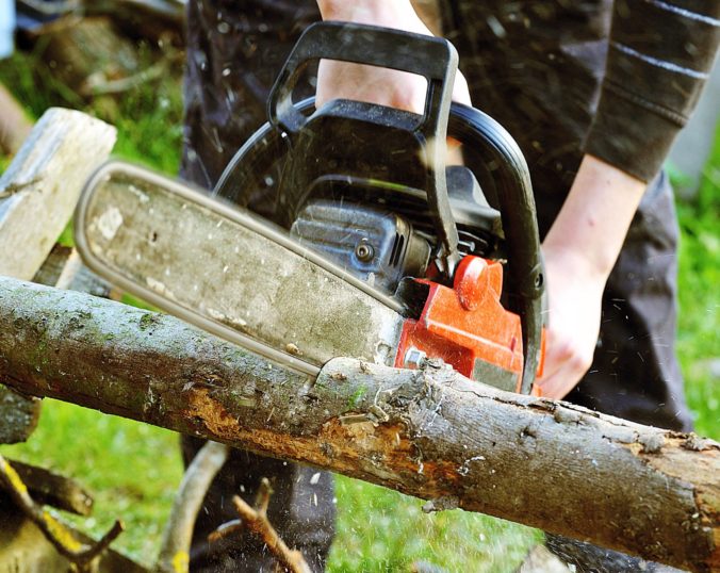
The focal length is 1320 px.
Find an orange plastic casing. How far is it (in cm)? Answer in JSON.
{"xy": [469, 327], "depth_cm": 112.4}
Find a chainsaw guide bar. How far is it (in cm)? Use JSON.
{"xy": [228, 273], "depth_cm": 95.6}
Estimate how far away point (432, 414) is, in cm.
95.3
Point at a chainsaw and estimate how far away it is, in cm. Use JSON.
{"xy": [344, 227], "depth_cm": 110.1}
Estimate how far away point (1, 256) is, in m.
1.340
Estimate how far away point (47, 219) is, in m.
1.410
